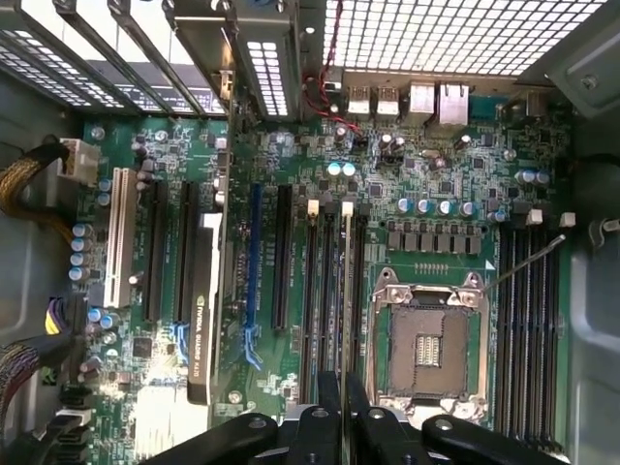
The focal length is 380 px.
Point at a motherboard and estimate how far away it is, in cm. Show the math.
Location: (269, 256)
Edges: (74, 290), (567, 267)
Apparent span = sqrt((567 - 74)^2 + (290 - 267)^2) = 494 px
Real span ≈ 31.8 cm
Distance = focal length * real span / apparent span = 380 * 31.8 / 494 = 24.5 cm
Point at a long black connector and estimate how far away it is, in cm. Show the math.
Location: (285, 191)
Edges: (279, 330), (286, 185)
Apparent span = sqrt((286 - 279)^2 + (330 - 185)^2) = 145 px
Real span ≈ 9.0 cm
Distance = focal length * real span / apparent span = 380 * 9.0 / 145 = 23.6 cm
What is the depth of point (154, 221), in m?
0.242
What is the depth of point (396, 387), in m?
0.239
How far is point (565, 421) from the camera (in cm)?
23.8
